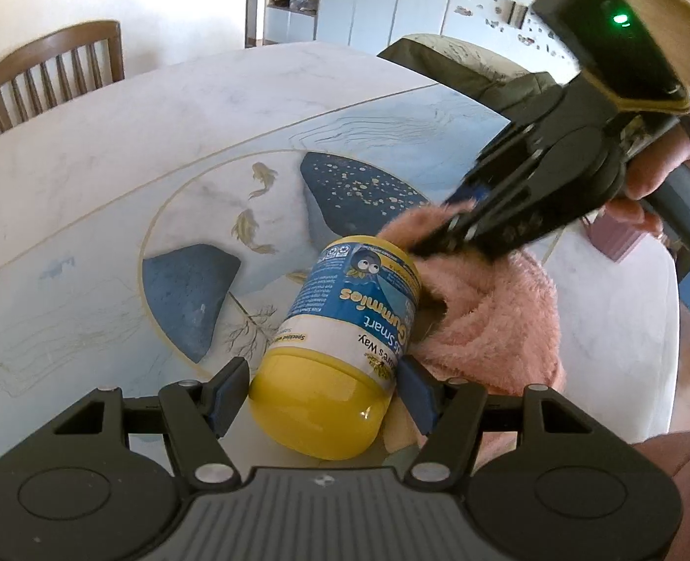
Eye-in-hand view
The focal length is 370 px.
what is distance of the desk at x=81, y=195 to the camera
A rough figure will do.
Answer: Somewhere near 11 in.
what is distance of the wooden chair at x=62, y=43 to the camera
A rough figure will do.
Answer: Somewhere near 26 in.
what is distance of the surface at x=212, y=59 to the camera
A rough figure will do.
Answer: Somewhere near 20 in.
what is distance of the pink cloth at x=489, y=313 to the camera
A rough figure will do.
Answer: Somewhere near 7 in.
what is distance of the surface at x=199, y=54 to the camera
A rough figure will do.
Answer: Somewhere near 44 in.
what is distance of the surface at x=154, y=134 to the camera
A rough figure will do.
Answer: Somewhere near 14 in.
